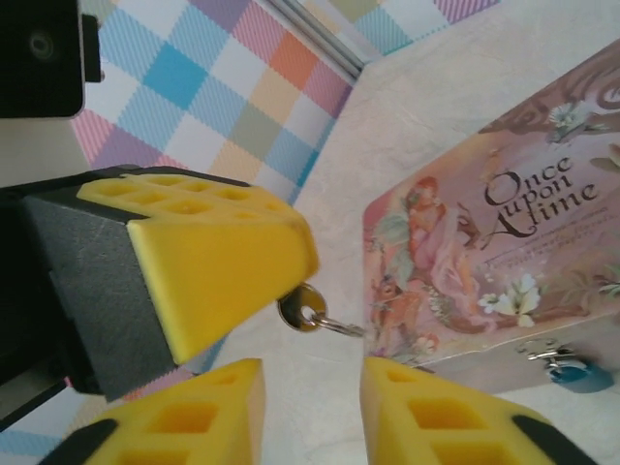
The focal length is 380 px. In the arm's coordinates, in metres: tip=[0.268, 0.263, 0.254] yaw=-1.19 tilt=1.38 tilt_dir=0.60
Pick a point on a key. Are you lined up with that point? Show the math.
Key: pixel (302, 313)
Where the gripper would land if lowered vertically: below the picture
Error right in the picture ≈ 0.001 m
Error up in the picture ≈ 0.017 m
Picture right, in the arm's axes = (cos(yaw), sin(yaw)) = (cos(-1.19), sin(-1.19)) = (0.372, -0.928)
Picture up, in the arm's axes = (-sin(yaw), cos(yaw)) = (0.928, 0.372)
Move = error right × picture right + error up × picture up = 0.001 × (0.372, -0.928) + 0.017 × (0.928, 0.372) = (0.016, 0.005) m
Goal = tip + move = (0.268, 0.263) + (0.016, 0.005) = (0.284, 0.268) m
Distance to move = √(0.016² + 0.005²) = 0.017 m
Lined up (within 0.02 m)? 0.017 < 0.02, so yes
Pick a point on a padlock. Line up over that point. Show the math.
Padlock: pixel (574, 377)
Where the gripper would land if lowered vertically: below the picture
Error right in the picture ≈ 0.010 m
Error up in the picture ≈ 0.062 m
Picture right, in the arm's axes = (cos(yaw), sin(yaw)) = (cos(-1.19), sin(-1.19)) = (0.372, -0.928)
Picture up, in the arm's axes = (-sin(yaw), cos(yaw)) = (0.928, 0.372)
Move = error right × picture right + error up × picture up = 0.010 × (0.372, -0.928) + 0.062 × (0.928, 0.372) = (0.061, 0.014) m
Goal = tip + move = (0.268, 0.263) + (0.061, 0.014) = (0.329, 0.277) m
Distance to move = √(0.061² + 0.014²) = 0.063 m
Lined up before moving (within 0.02 m)? 0.063 ≥ 0.02, so no
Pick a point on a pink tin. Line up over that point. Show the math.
Pink tin: pixel (504, 252)
Where the gripper would land if lowered vertically: below the picture
Error right in the picture ≈ 0.018 m
Error up in the picture ≈ 0.128 m
Picture right, in the arm's axes = (cos(yaw), sin(yaw)) = (cos(-1.19), sin(-1.19)) = (0.372, -0.928)
Picture up, in the arm's axes = (-sin(yaw), cos(yaw)) = (0.928, 0.372)
Move = error right × picture right + error up × picture up = 0.018 × (0.372, -0.928) + 0.128 × (0.928, 0.372) = (0.125, 0.031) m
Goal = tip + move = (0.268, 0.263) + (0.125, 0.031) = (0.393, 0.294) m
Distance to move = √(0.125² + 0.031²) = 0.129 m
Lined up before moving (within 0.02 m)? 0.129 ≥ 0.02, so no
